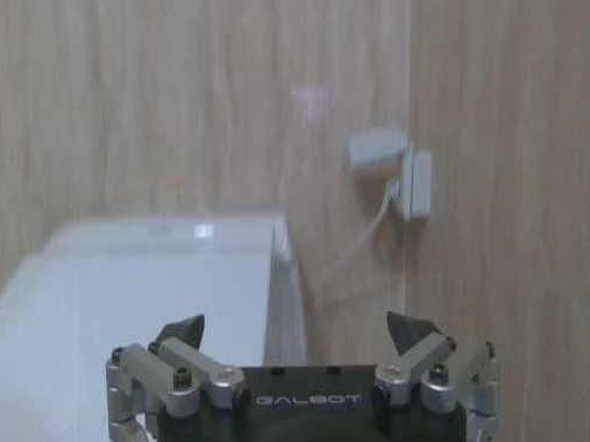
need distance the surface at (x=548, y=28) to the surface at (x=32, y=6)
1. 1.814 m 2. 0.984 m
2. 0.984 m

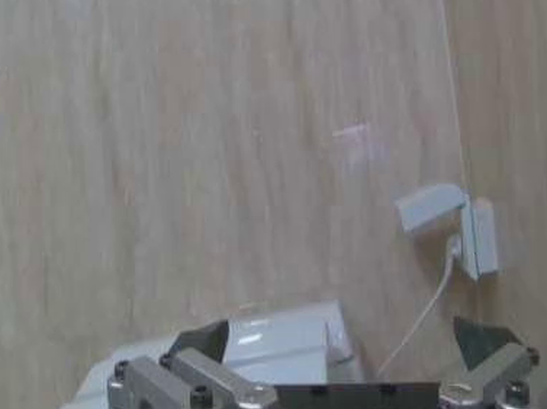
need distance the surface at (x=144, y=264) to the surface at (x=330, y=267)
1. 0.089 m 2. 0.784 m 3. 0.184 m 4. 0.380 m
4. 0.380 m

